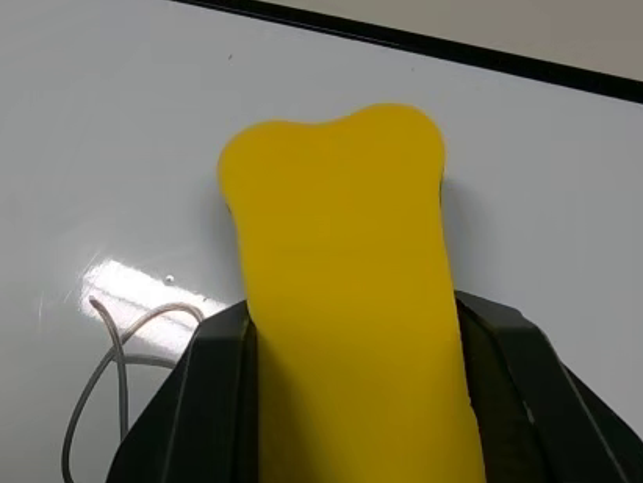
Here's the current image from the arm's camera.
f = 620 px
<question>Give me the depth of the surface at 64,460. [inches] Number only.</question>
<answer>4.3</answer>
<question>What distance separates the surface at 25,477 from the camera (inches)? Number only.</question>
<answer>4.3</answer>
<question>what depth is the surface at 421,44 at
[inches] Number only.</question>
<answer>5.3</answer>
<question>how much further back is the surface at 96,413 compared to the surface at 543,358
[inches] Number only.</question>
<answer>1.4</answer>
<question>The surface at 233,63 vs the surface at 596,454: is the first one nearer the camera? True or false?</question>
<answer>false</answer>
<question>Any idea how far the surface at 25,477 is from the surface at 233,63 (inches)? Number only.</question>
<answer>3.7</answer>
<question>Distance of the surface at 64,460 relative to the surface at 543,358 (inches)? Number only.</question>
<answer>3.4</answer>
<question>How far apart are the surface at 596,454 and the surface at 96,413 in real space, point to point (inches)? Number only.</question>
<answer>3.4</answer>
